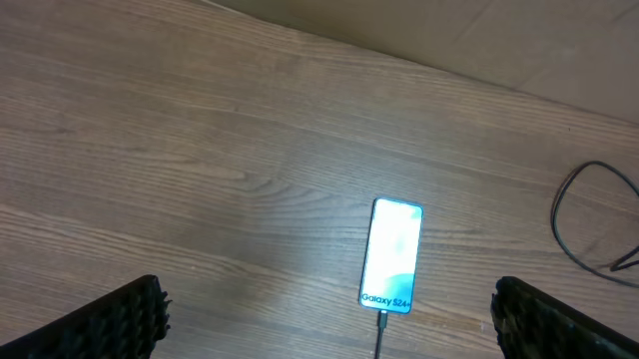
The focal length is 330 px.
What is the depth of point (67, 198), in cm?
44.1
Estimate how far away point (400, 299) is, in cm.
46.3
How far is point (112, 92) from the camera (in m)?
0.476
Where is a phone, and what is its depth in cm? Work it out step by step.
Pixel: (397, 214)
Edges: (383, 310), (401, 201)
Apparent size = √((401 − 383)² + (310 − 201)²) = 110 px
Real size ≈ 15.8 cm
Depth = focal length × real size / apparent size = 330 × 15.8 / 110 = 47.4 cm
